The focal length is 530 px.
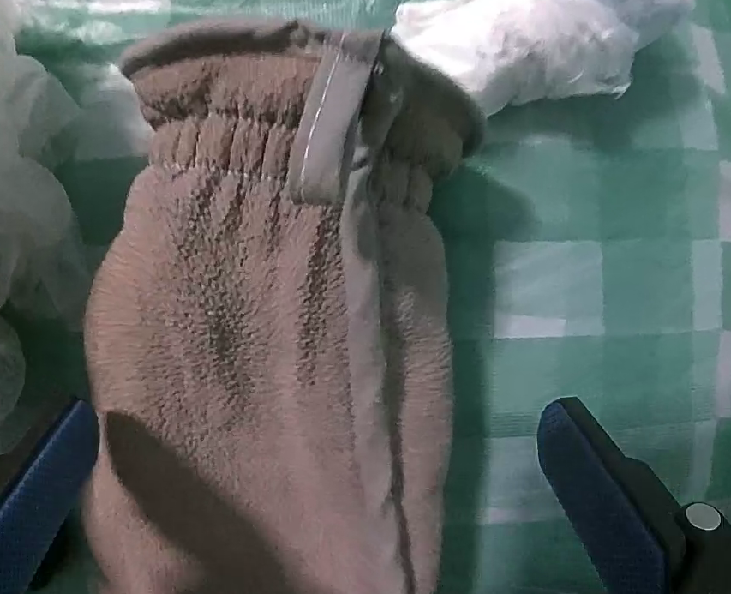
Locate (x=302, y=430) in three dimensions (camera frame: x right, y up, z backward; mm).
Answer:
(-14, -30, -114)

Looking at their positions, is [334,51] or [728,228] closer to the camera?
[334,51]

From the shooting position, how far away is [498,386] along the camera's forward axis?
0.153 metres

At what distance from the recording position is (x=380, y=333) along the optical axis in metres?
0.112

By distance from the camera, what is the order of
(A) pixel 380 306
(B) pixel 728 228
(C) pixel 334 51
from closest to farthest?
(C) pixel 334 51 < (A) pixel 380 306 < (B) pixel 728 228

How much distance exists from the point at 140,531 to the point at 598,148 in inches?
6.74

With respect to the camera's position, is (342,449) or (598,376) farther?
(598,376)

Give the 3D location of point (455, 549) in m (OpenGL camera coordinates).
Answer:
(0.029, -0.079, -0.152)

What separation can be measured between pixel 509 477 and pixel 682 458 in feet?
0.204

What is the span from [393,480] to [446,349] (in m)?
0.033

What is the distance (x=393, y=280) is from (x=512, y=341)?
2.19 inches

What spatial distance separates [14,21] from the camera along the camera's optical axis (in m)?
0.161

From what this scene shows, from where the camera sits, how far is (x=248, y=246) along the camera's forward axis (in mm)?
109

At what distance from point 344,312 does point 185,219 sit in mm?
39

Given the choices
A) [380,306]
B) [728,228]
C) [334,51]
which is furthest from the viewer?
[728,228]

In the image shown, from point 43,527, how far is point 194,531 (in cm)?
4.6

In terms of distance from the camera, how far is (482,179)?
154 mm

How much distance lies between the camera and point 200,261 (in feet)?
0.357

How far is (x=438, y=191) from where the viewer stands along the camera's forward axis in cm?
15.4

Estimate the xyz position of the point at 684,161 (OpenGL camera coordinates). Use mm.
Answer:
(107, 42, -149)

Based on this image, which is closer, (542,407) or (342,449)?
(342,449)

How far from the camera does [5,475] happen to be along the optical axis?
7.2 cm

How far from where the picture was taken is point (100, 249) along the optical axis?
160 millimetres
